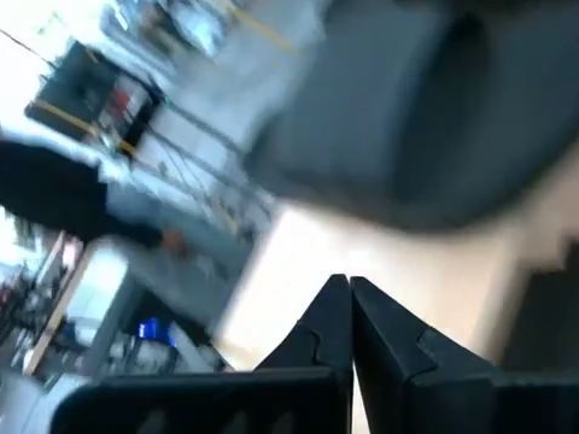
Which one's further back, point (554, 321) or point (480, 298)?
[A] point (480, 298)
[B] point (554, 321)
[A] point (480, 298)
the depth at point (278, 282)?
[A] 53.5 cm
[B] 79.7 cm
[A] 53.5 cm
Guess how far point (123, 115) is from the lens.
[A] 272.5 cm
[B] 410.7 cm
[A] 272.5 cm
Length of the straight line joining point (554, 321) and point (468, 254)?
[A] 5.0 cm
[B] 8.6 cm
[B] 8.6 cm
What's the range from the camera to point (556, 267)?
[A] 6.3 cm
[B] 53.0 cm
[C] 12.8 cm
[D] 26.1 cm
[D] 26.1 cm
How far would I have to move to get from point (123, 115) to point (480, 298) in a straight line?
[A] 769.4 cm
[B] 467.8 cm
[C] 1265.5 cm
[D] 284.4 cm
[D] 284.4 cm
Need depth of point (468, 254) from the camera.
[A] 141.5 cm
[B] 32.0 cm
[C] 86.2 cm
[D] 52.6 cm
[B] 32.0 cm
